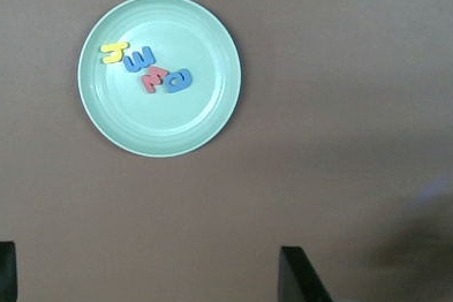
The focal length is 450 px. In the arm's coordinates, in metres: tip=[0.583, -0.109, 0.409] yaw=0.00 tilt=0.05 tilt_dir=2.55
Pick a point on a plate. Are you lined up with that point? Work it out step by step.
Plate: at (168, 120)
Going straight down, the gripper lands at: (181, 128)
Error right in the image ~ -0.015 m
Error up in the image ~ 0.010 m
Image right, in the arm's axes = (cos(yaw), sin(yaw)) = (cos(0.00), sin(0.00)) = (1.000, 0.000)
Image up, in the arm's axes = (-sin(yaw), cos(yaw)) = (0.000, 1.000)
Move = error right * image right + error up * image up = -0.015 * (1.000, 0.000) + 0.010 * (0.000, 1.000) = (-0.015, 0.010) m
Target = tip + move = (0.583, -0.109) + (-0.015, 0.010) = (0.568, -0.099) m
Length of the move = sqrt((-0.015)**2 + 0.010**2) = 0.018 m
Lined up (within 0.02 m)? 0.018 < 0.02, so yes
